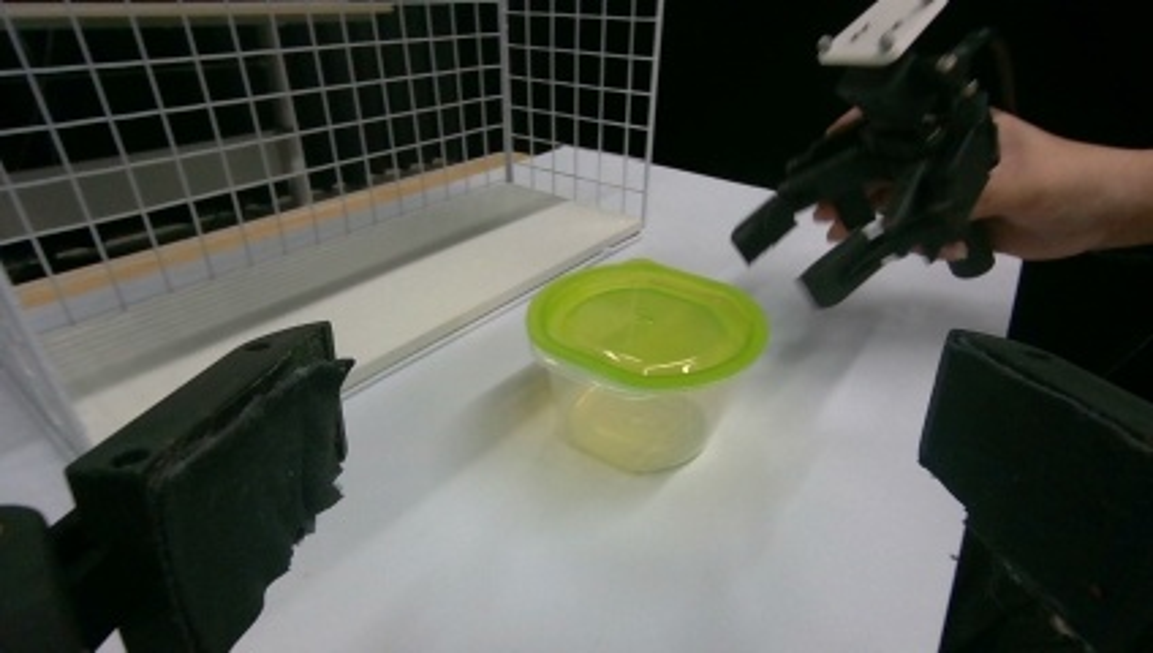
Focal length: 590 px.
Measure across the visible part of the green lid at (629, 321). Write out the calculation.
Physical span: about 9.9 cm
Edge pixels: (539, 293), (752, 359)
Span in pixels = sqrt((752 - 539)^2 + (359 - 293)^2) = 223 px
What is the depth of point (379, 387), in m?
0.313
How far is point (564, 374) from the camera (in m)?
0.236
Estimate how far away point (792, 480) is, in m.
0.264
